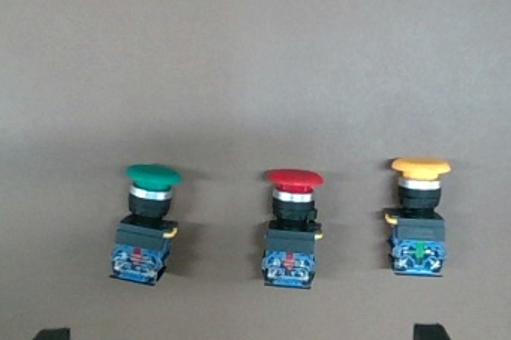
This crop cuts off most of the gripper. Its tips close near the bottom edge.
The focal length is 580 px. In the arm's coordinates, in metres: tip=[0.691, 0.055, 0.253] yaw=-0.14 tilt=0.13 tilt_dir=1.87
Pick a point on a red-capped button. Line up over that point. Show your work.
Red-capped button: at (288, 181)
Going straight down, the gripper lands at: (280, 214)
Gap right in the image ~ 0.006 m
Gap up in the image ~ 0.022 m
Image right, in the arm's axes = (cos(yaw), sin(yaw)) = (cos(-0.14), sin(-0.14)) = (0.990, -0.140)
Image up, in the arm's axes = (-sin(yaw), cos(yaw)) = (0.140, 0.990)
Move = gap right * image right + gap up * image up = 0.006 * (0.990, -0.140) + 0.022 * (0.140, 0.990) = (0.009, 0.021) m
New position = tip + move = (0.691, 0.055) + (0.009, 0.021) = (0.700, 0.076) m
Distance to move = sqrt(0.009**2 + 0.021**2) = 0.023 m
Lined up before moving (within 0.02 m)? 0.023 >= 0.02, so no
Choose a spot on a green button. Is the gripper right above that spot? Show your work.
Green button: at (155, 178)
Going straight down, the gripper lands at: (280, 214)
Gap right in the image ~ -0.084 m
Gap up in the image ~ 0.024 m
Image right, in the arm's axes = (cos(yaw), sin(yaw)) = (cos(-0.14), sin(-0.14)) = (0.990, -0.140)
Image up, in the arm's axes = (-sin(yaw), cos(yaw)) = (0.140, 0.990)
Move = gap right * image right + gap up * image up = -0.084 * (0.990, -0.140) + 0.024 * (0.140, 0.990) = (-0.080, 0.036) m
New position = tip + move = (0.691, 0.055) + (-0.080, 0.036) = (0.611, 0.091) m
Distance to move = sqrt((-0.080)**2 + 0.036**2) = 0.088 m
Lined up (within 0.02 m)? 0.088 >= 0.02, so no
